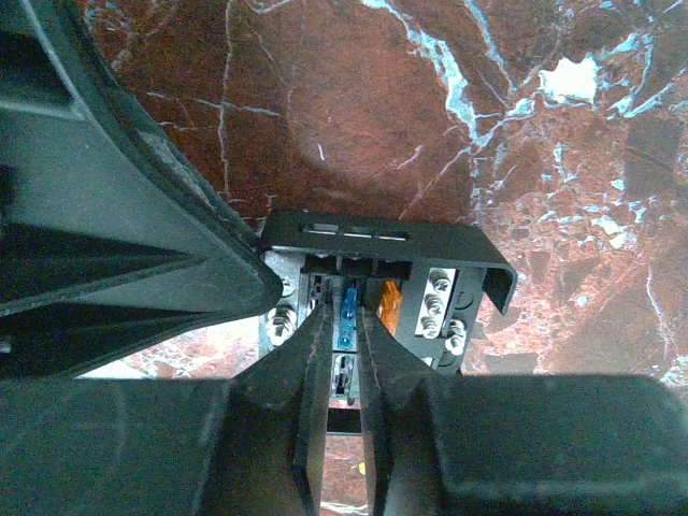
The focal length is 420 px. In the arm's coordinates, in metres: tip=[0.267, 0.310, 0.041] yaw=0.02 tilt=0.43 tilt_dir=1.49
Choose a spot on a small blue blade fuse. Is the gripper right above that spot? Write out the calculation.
Small blue blade fuse: at (346, 304)
Spot straight below the gripper: (330, 310)
Gap right in the image ≈ 0.006 m
Gap up in the image ≈ 0.002 m
Image right, in the arm's axes = (cos(yaw), sin(yaw)) = (cos(0.02), sin(0.02)) = (1.000, 0.020)
Image up, in the arm's axes = (-sin(yaw), cos(yaw)) = (-0.020, 1.000)
Move = gap right × image right + gap up × image up = 0.006 × (1.000, 0.020) + 0.002 × (-0.020, 1.000) = (0.006, 0.002) m
Target = tip + move = (0.267, 0.310) + (0.006, 0.002) = (0.273, 0.312) m
Distance to move = √(0.006² + 0.002²) = 0.006 m
Lined up (within 0.02 m)? 0.006 < 0.02, so yes
